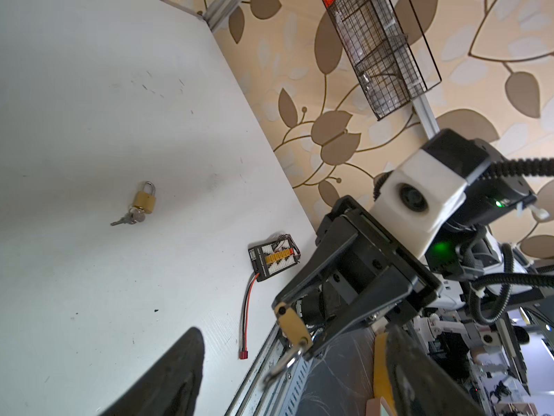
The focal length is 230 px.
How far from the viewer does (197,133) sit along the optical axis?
498mm

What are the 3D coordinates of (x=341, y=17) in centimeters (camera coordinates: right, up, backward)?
(14.3, 39.2, -49.7)

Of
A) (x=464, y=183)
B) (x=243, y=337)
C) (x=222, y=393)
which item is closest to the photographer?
(x=464, y=183)

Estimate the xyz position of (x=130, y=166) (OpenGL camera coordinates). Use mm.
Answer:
(-217, 58, -367)

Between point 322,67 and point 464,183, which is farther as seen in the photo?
point 322,67

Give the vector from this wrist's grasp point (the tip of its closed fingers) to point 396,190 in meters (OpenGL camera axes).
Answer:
(0.068, 0.061, -0.045)

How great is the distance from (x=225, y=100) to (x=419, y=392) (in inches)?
25.98

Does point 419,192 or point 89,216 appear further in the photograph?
point 89,216

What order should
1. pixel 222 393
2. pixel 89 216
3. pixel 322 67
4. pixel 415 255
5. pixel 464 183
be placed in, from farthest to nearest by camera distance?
pixel 322 67 → pixel 222 393 → pixel 89 216 → pixel 415 255 → pixel 464 183

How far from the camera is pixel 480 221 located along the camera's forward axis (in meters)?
0.18

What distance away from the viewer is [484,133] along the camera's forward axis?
1.726 ft

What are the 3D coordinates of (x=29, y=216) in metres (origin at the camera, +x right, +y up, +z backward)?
(-0.259, -0.009, -0.268)

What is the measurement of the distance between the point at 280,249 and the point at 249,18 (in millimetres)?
643

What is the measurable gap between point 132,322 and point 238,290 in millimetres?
172

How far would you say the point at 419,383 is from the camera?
0.211 ft

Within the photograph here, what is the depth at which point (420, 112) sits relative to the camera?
550mm

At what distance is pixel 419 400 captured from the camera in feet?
0.22

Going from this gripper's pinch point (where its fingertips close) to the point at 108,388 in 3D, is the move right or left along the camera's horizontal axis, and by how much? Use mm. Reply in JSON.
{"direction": "left", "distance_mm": 185}

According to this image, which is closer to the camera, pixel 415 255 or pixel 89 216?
pixel 415 255

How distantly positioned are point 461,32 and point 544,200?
1.414 ft

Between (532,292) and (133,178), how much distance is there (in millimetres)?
654

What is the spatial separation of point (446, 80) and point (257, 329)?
679 mm

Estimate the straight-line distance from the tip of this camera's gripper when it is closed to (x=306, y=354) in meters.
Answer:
0.06

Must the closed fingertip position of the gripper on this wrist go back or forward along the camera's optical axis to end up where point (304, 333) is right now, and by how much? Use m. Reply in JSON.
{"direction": "forward", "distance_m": 0.045}

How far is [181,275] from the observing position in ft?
1.20

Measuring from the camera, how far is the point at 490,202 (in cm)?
16.9

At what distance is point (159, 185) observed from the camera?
39.2 centimetres
